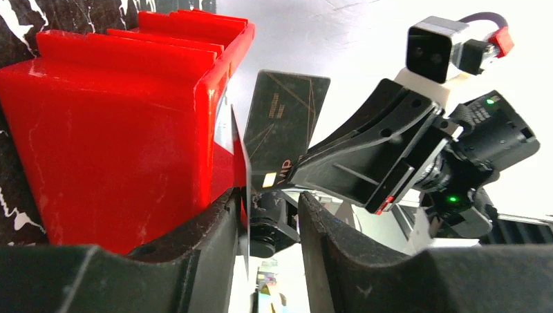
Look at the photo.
i need the depth for the surface at column 431, row 10
Around 43.5 cm
Seen from the camera, which is farther off, the surface at column 81, row 125 or the surface at column 115, row 23?
The surface at column 115, row 23
What's the range from the camera to the surface at column 152, row 179?
Around 10.2 cm
The surface at column 34, row 134 or the surface at column 263, row 59, farther from camera?
The surface at column 263, row 59
Give the 3D distance separating the surface at column 81, row 125 and the surface at column 34, row 134.
Around 2.1 cm
Could you estimate how far the surface at column 268, row 19 is from the camera?
Around 46.3 cm
How long would a straight line from the surface at column 263, row 59 to the surface at column 431, row 10 be?
Around 26.8 cm
Estimate, in the real 3D scene, the distance from the surface at column 268, row 19 to the surface at column 152, row 179.
Around 42.5 cm
